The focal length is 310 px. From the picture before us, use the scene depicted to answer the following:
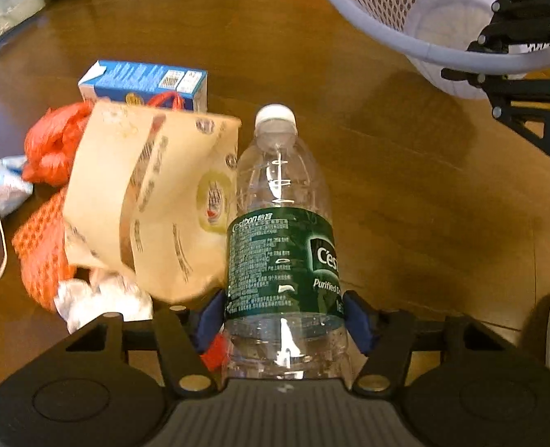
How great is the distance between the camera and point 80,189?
13.2 centimetres

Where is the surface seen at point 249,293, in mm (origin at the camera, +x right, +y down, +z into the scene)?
(-11, 29, 124)

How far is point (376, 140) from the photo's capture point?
27.8 cm

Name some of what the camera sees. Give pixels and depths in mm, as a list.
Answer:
- bottle [283,248]: 130 mm

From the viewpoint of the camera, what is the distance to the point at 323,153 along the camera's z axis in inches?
10.45

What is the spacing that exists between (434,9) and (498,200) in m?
0.233

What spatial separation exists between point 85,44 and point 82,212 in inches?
18.26

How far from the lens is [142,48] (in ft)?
1.190

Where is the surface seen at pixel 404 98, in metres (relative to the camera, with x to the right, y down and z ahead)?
(0.152, -0.149, 0.317)

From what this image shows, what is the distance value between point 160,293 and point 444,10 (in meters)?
0.397

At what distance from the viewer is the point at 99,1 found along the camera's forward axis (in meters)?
0.508

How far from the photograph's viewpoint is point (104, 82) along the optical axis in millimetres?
235

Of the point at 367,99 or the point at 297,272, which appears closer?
the point at 297,272

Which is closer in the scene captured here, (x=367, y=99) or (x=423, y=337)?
(x=423, y=337)

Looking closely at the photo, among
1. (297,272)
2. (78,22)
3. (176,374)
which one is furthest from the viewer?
(78,22)

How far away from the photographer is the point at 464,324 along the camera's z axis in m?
0.079

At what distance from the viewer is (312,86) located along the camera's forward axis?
315mm

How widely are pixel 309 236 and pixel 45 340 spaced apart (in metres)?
0.216
